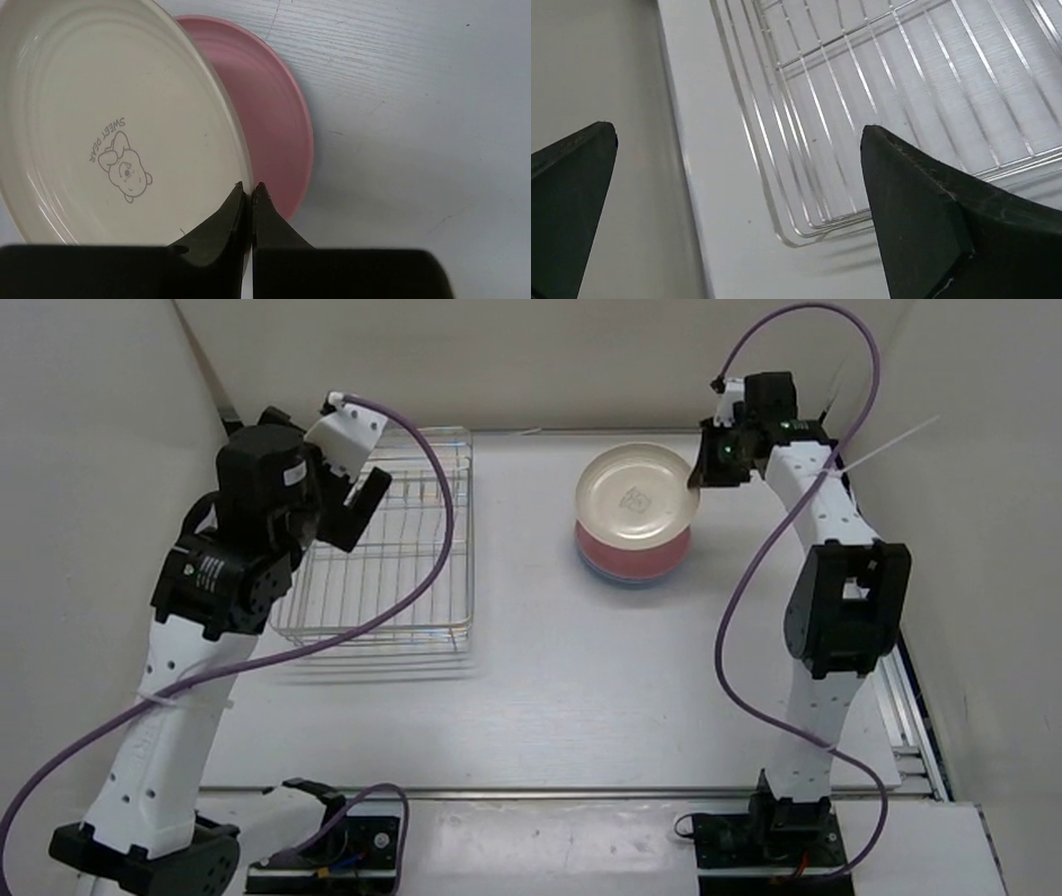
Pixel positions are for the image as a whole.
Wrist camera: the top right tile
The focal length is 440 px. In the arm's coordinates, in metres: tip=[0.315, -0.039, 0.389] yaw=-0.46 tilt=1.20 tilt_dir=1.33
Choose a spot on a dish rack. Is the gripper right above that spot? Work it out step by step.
Dish rack: pixel (907, 34)
Spot straight below the gripper: (927, 180)
Gap right in the picture ≈ -0.005 m
Gap up in the picture ≈ 0.163 m
Picture right, in the arm's axes = (cos(yaw), sin(yaw)) = (cos(-0.46), sin(-0.46)) = (0.896, -0.444)
Picture up, in the arm's axes = (-sin(yaw), cos(yaw)) = (0.444, 0.896)
Move = gap right × picture right + gap up × picture up = -0.005 × (0.896, -0.444) + 0.163 × (0.444, 0.896) = (0.068, 0.148) m
Goal = tip + move = (0.315, -0.039) + (0.068, 0.148) = (0.383, 0.109) m
Distance to move = √(0.068² + 0.148²) = 0.163 m
Lined up (within 0.02 m)? 0.163 ≥ 0.02, so no
